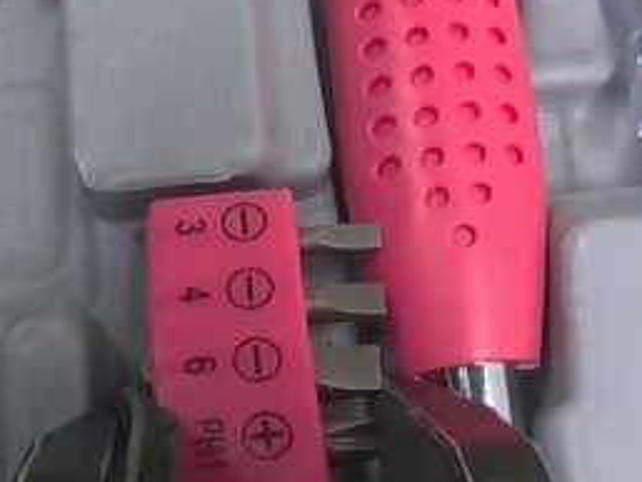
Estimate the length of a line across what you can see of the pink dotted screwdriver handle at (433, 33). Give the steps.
Physical size ≈ 2.1 cm
Edge pixels: (333, 46), (519, 22)
Size in pixels = √((519 − 333)² + (46 − 22)²) = 188 px
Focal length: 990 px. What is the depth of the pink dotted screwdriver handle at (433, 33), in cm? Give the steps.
Depth = focal length × physical size ÷ size in pixels = 990 × 2.1 ÷ 188 = 11.1 cm
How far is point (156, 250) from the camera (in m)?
0.105
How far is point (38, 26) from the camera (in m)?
0.126
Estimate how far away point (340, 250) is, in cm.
10.8
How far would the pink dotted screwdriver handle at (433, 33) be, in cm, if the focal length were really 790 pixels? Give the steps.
Depth = focal length × physical size ÷ size in pixels = 790 × 2.1 ÷ 188 = 8.8 cm
